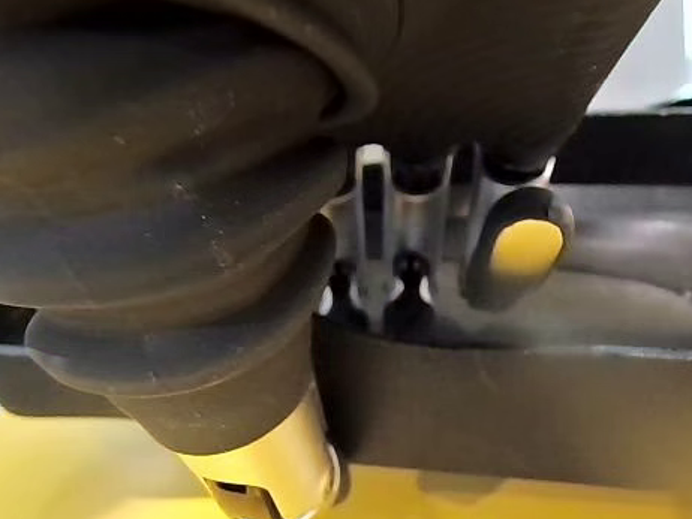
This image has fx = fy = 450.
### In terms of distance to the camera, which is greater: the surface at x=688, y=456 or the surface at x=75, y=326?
The surface at x=688, y=456

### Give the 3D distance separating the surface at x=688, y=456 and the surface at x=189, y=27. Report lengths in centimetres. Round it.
13 centimeters

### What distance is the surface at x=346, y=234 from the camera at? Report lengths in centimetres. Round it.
11 centimeters

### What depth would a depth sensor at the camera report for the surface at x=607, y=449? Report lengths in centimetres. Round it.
10 centimeters

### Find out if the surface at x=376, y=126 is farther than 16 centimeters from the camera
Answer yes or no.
No

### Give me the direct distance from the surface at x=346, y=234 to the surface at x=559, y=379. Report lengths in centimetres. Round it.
6 centimeters

